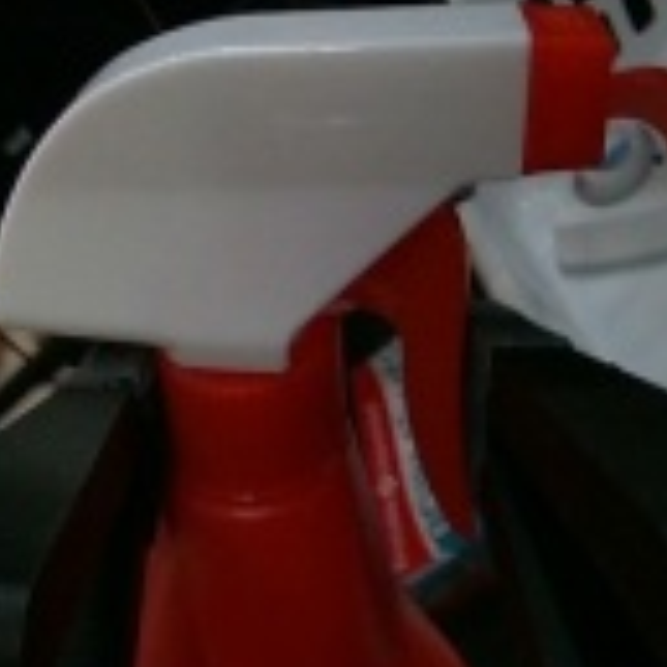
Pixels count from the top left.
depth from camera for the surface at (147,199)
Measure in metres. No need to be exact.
0.10 metres
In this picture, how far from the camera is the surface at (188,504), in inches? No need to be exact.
4 inches
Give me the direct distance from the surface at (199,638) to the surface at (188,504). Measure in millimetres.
14 millimetres
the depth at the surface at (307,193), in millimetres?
100 millimetres
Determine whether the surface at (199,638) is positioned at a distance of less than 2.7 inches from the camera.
no
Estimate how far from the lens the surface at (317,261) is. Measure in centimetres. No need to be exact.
10 centimetres
